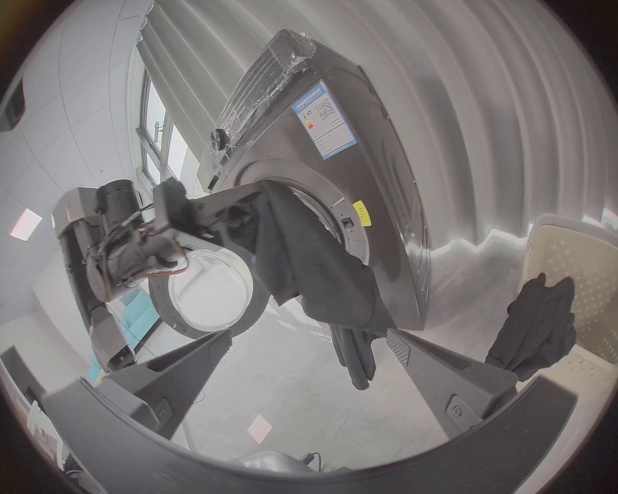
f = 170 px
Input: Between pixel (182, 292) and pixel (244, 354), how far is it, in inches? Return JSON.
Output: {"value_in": 23.4}
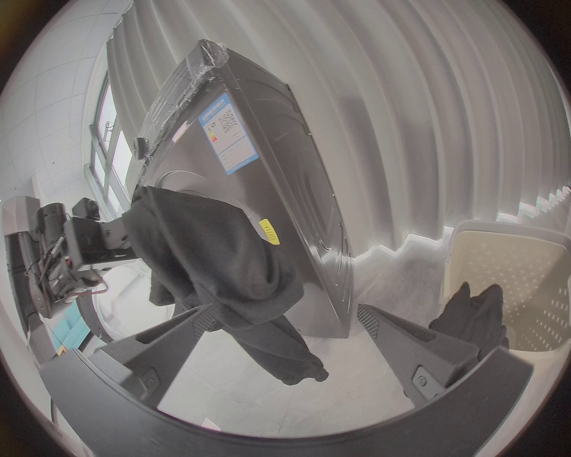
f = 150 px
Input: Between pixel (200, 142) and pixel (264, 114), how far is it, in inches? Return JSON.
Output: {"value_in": 4.7}
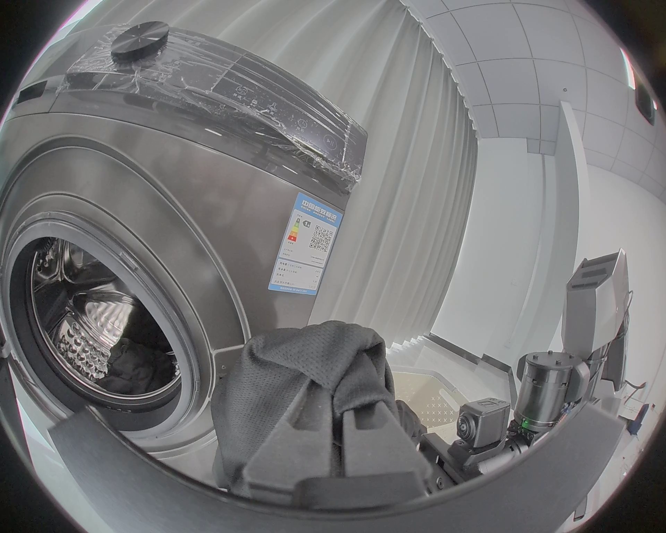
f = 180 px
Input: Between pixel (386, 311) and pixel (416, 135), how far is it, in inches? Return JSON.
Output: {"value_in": 46.0}
